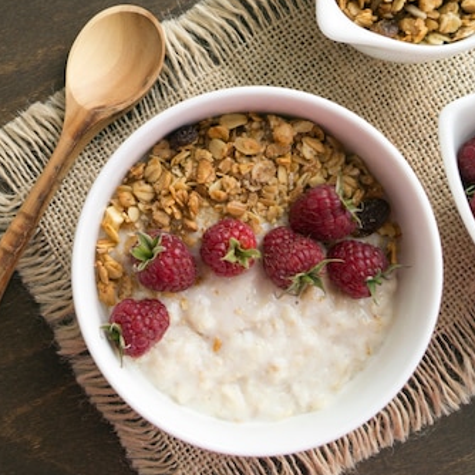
<question>Judging by the image, how wide do you think the white bowl of granola located at 248,315 is? Give it in mm.</question>
<answer>I'd put it at 143 millimeters.</answer>
<question>Determine whether the white ceramic bowl located at 407,295 is wider than 70 millimeters. (yes/no)</question>
<answer>Yes.</answer>
<question>Checking: how far is the wooden spoon located at 90,107 from the white bowl of granola located at 248,315? Give it in mm.</question>
<answer>~109 millimeters</answer>
